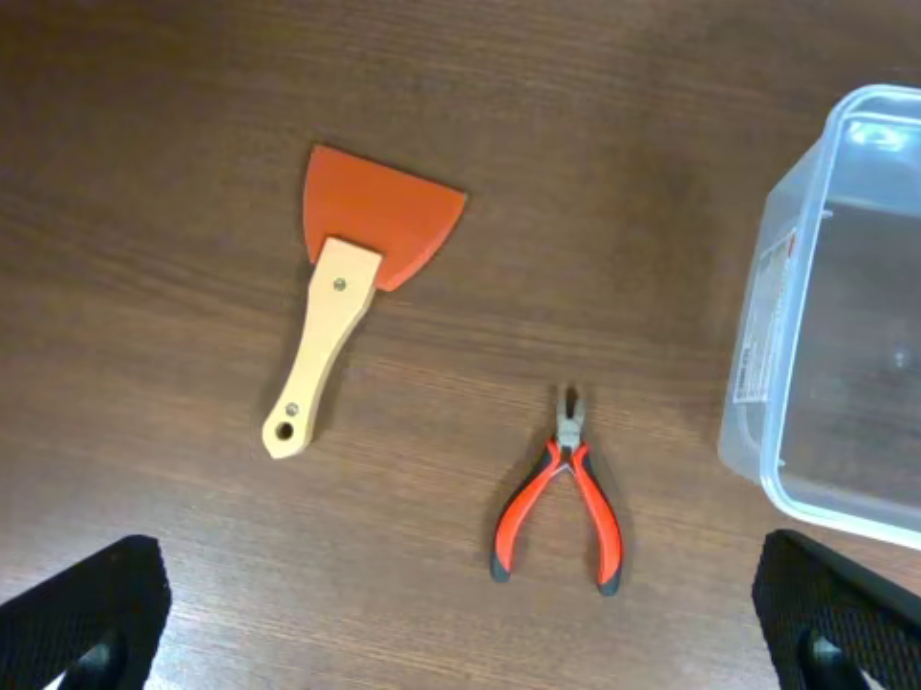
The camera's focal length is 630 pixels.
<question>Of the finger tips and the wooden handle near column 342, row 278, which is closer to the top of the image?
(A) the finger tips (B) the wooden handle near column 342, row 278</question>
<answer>B</answer>
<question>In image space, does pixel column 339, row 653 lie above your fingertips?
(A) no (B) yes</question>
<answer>A</answer>
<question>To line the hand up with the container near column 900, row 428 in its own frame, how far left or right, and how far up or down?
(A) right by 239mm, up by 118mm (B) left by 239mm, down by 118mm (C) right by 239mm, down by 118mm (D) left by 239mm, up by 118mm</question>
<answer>C</answer>
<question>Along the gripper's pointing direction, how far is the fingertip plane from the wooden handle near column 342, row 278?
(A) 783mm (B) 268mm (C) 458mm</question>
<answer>B</answer>
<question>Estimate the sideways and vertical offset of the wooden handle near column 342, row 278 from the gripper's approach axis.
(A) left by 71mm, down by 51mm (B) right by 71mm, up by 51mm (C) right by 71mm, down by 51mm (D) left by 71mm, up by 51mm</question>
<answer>A</answer>
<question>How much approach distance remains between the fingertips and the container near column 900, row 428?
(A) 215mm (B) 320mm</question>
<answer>A</answer>
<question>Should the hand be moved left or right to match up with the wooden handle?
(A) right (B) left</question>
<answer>B</answer>
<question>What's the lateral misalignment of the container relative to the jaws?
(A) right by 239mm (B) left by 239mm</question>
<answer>A</answer>
